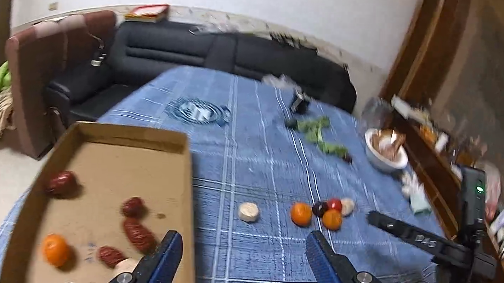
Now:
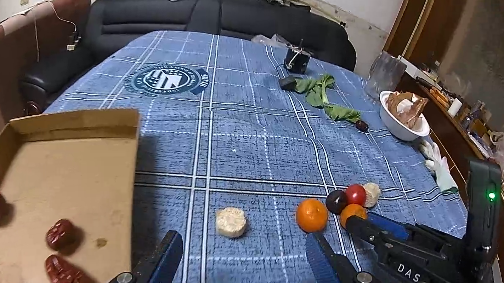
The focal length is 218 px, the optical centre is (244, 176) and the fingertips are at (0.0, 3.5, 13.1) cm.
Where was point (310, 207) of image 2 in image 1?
[299, 207]
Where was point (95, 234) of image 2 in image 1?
[156, 210]
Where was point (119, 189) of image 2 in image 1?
[173, 185]
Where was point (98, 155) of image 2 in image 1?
[154, 161]
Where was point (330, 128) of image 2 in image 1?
[321, 160]
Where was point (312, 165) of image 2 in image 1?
[304, 183]
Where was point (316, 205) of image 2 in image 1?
[304, 207]
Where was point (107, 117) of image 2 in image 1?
[163, 135]
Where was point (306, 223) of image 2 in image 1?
[296, 217]
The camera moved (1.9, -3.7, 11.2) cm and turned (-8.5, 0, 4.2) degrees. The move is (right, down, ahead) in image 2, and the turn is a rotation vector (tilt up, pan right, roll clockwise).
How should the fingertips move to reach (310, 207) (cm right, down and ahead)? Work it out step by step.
Match in image 1: (299, 207)
Lens distortion: small
Without the rotation = (299, 207) rotated by (8.5, 0, -4.2) degrees = (299, 170)
Parallax in y = 170 − 207 = -37 px
Pixels from centre = 170 − 176 = -6 px
Depth = (focal length × move down − pixels from centre × move ahead) ÷ parallax = (218 × (-3.7) − (-6) × 11.2) ÷ (-37) = (-806.6 − (-67.2)) ÷ (-37) = -739.4 ÷ (-37) = 20.0 cm
Right of the camera ≈ 6.2 cm
Down from the camera ≈ 2.9 cm
From the fingertips = (right, down, depth) − fingertips = (6.2, 2.9, 20.0) − (0.0, 3.5, 13.1) = (6.2, -0.6, 6.9) cm
Would the fingertips close on that exact spot? no
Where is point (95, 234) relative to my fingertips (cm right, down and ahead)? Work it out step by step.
Match in image 1: (156, 210)
Lens distortion: too large to triangulate
Depth ≈ 15.3 cm
Right of the camera ≈ -13.0 cm
Down from the camera ≈ 5.1 cm
From the fingertips = (right, down, depth) − fingertips = (-13.0, 5.1, 15.3) − (0.0, 3.5, 13.1) = (-13.0, 1.6, 2.2) cm
Would the fingertips close on that exact spot? no
